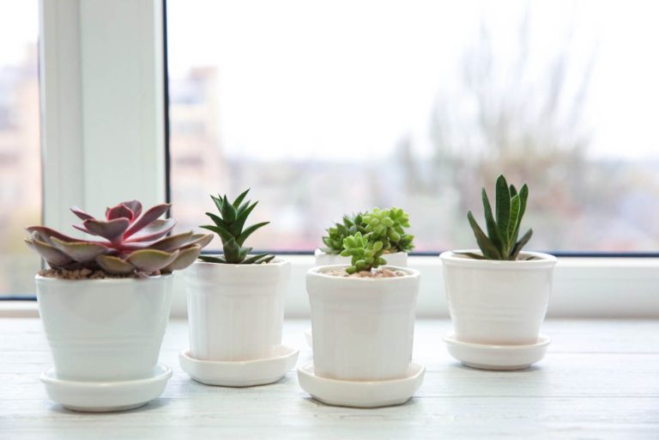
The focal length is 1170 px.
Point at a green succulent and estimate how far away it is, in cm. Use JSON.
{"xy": [502, 223], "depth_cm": 89.5}
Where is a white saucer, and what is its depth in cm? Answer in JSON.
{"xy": [105, 392], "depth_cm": 77.1}
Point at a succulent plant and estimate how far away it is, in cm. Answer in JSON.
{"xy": [120, 243], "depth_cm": 77.7}
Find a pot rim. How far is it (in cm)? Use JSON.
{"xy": [103, 280], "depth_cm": 76.4}
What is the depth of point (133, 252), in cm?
77.2
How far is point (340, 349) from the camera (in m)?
0.789
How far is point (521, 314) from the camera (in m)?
0.894
